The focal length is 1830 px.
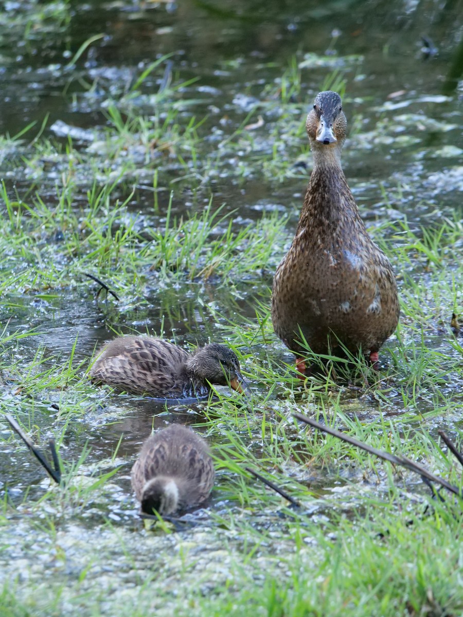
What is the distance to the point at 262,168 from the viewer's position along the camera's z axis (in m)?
17.2

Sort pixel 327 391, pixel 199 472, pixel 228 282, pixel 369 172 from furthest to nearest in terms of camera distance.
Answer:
pixel 369 172 → pixel 228 282 → pixel 327 391 → pixel 199 472

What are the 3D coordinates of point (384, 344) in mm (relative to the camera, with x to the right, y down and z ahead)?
(944, 224, 11344)

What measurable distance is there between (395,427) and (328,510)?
4.69ft

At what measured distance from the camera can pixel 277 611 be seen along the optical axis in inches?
244

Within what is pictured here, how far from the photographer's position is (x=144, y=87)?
20.8 m

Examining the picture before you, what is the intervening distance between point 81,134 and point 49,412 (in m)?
9.07

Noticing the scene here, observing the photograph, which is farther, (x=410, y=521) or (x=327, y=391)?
(x=327, y=391)

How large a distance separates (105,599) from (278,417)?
10.5 feet

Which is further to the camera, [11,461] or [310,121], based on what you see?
[310,121]

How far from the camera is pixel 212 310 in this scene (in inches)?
487

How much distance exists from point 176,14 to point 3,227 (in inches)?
468

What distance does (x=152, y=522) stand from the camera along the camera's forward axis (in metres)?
7.68

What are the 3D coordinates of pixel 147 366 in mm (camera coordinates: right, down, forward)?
(-480, 333, 10453)

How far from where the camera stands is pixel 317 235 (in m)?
10.1

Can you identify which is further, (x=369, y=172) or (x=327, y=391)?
(x=369, y=172)

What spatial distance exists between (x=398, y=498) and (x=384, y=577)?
1.49 meters

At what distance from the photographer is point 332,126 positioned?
10.5 m

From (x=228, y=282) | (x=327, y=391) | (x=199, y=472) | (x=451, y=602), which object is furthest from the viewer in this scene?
(x=228, y=282)

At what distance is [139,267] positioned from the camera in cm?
1358

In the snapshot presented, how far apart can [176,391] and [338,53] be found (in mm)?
12327

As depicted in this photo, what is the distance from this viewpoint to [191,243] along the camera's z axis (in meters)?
13.6

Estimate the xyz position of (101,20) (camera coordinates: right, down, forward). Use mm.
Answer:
(-1769, -3905, 24875)
